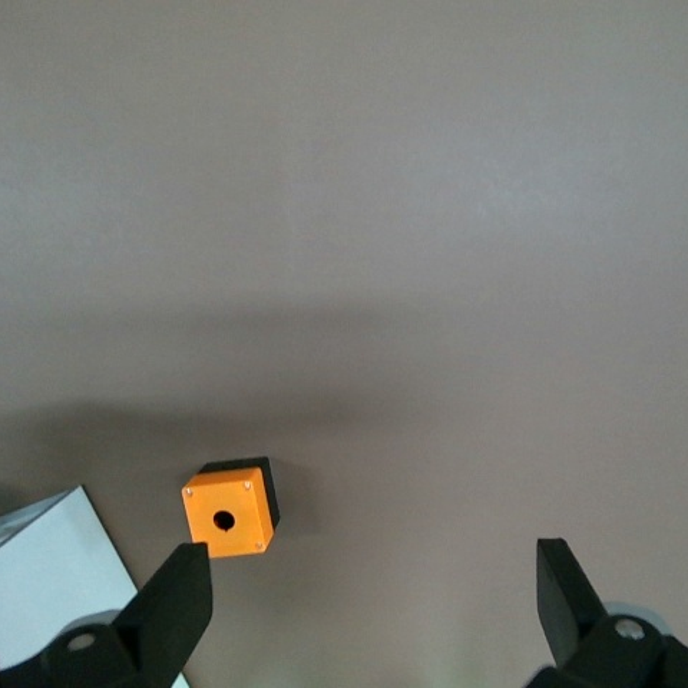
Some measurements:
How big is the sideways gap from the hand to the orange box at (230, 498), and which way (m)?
Roughly 0.163 m to the left.

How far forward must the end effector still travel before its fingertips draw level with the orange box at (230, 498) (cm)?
36.8 cm.

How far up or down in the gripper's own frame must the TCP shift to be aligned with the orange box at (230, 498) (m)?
You'd move 0.133 m down.

